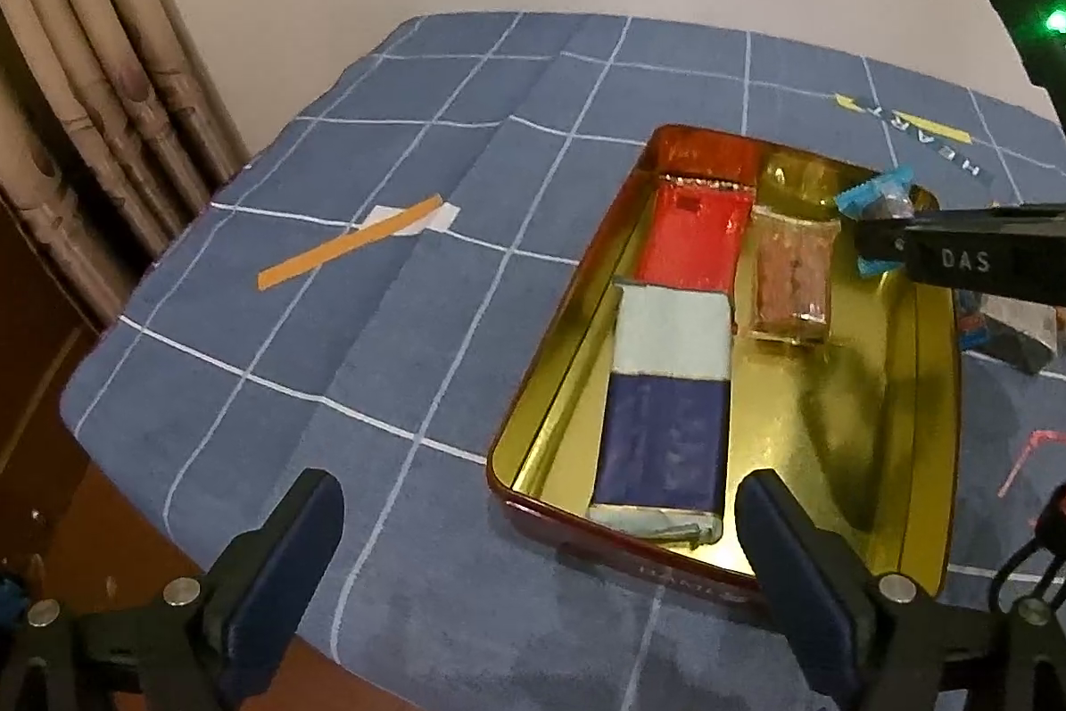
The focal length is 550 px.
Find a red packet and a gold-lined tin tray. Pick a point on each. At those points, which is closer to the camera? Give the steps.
Red packet: at (698, 220), depth ≈ 30.1 cm
Gold-lined tin tray: at (852, 418), depth ≈ 23.3 cm
Depths: 23.3 < 30.1
Closer to the camera: gold-lined tin tray
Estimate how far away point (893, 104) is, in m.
0.392
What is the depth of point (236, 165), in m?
0.924
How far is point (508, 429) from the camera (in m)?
0.203
